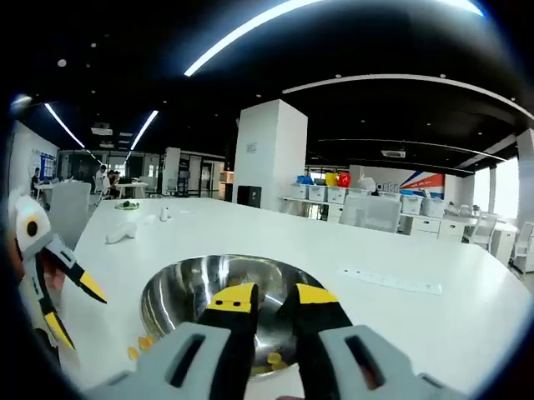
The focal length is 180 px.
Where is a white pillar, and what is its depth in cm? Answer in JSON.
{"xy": [273, 128], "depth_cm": 284.7}
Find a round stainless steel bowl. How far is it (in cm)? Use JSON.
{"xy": [177, 296], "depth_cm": 16.8}
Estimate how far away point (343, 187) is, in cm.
224.3
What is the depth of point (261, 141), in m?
2.99
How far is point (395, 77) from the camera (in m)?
1.64
